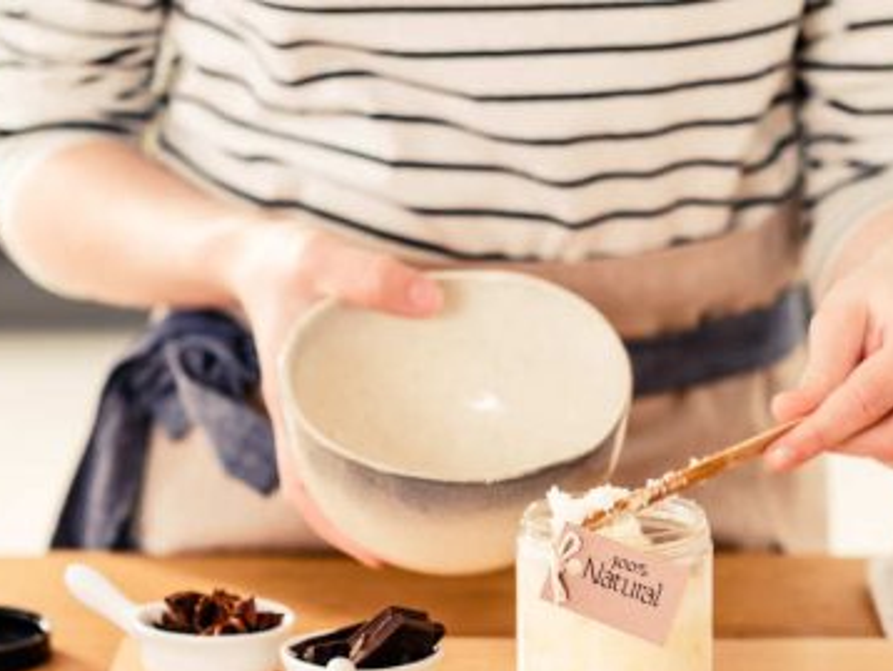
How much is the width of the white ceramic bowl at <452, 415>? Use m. Around 0.15 meters.
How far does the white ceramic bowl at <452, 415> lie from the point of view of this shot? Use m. Around 1.78 meters.
